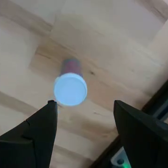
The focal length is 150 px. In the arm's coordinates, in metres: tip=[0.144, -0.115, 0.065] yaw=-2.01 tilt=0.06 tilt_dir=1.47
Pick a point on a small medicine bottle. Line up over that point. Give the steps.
Small medicine bottle: at (70, 84)
Going straight down, the gripper lands at: (86, 74)
Offset right in the image ≈ -0.015 m
Offset up in the image ≈ 0.011 m (as if seen from straight overhead; perspective puts the point's pixel below the landing spot)
Image right, in the arm's axes = (cos(yaw), sin(yaw)) = (cos(-2.01), sin(-2.01)) = (-0.425, -0.905)
Image up, in the arm's axes = (-sin(yaw), cos(yaw)) = (0.905, -0.425)
Move = offset right × image right + offset up × image up = -0.015 × (-0.425, -0.905) + 0.011 × (0.905, -0.425) = (0.016, 0.009) m
Target = tip + move = (0.144, -0.115) + (0.016, 0.009) = (0.160, -0.106) m
Length of the move = √(0.016² + 0.009²) = 0.018 m
Lined up to begin with (within 0.02 m)? 0.018 < 0.02, so yes
